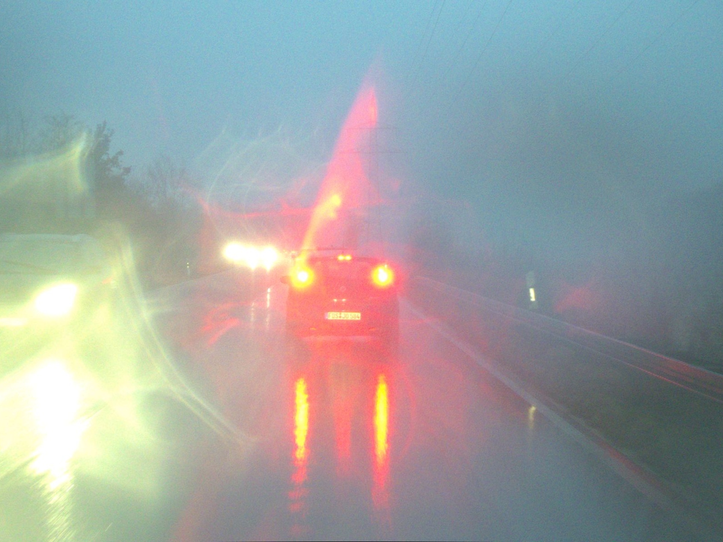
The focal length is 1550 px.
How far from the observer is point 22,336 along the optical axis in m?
22.6

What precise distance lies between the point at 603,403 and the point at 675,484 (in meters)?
4.66

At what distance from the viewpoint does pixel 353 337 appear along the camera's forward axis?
21550 mm

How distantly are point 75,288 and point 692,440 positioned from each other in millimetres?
13124

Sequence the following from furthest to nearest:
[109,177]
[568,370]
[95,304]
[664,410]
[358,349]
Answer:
[109,177], [95,304], [358,349], [568,370], [664,410]

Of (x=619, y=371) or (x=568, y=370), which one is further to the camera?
(x=568, y=370)

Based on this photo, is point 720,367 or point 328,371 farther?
point 328,371

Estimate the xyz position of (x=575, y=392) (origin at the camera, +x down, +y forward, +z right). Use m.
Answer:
(1.20, 15.49, 2.13)

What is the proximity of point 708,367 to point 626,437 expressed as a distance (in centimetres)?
104

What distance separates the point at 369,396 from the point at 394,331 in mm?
970

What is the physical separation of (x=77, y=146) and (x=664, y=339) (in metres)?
33.9

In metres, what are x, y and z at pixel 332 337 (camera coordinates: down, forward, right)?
(0.92, 21.62, -0.40)

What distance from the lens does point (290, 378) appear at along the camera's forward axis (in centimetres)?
2155

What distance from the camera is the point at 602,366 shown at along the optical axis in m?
18.4

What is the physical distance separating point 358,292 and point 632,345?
6236 mm

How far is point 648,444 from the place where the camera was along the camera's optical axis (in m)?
12.2

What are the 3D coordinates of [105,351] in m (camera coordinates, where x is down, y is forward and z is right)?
(1.18, 22.73, -3.76)

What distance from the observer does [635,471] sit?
420 inches

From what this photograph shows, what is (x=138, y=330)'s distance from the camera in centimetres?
2300

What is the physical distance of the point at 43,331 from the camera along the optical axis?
74.4ft

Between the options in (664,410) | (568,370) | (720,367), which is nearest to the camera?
(720,367)

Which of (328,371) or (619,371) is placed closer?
(619,371)

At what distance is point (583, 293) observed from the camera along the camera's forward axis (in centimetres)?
2220
